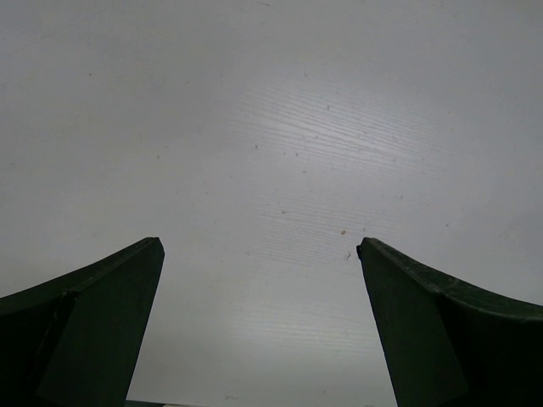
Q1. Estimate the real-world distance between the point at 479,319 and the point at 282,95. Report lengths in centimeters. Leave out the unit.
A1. 31.4

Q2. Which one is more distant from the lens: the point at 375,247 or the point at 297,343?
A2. point at 297,343

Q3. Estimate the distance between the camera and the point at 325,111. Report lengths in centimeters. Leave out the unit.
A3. 35.4

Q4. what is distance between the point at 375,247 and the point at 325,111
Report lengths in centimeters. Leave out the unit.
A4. 25.2

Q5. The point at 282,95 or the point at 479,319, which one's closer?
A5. point at 479,319

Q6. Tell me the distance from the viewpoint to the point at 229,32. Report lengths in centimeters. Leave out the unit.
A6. 33.5

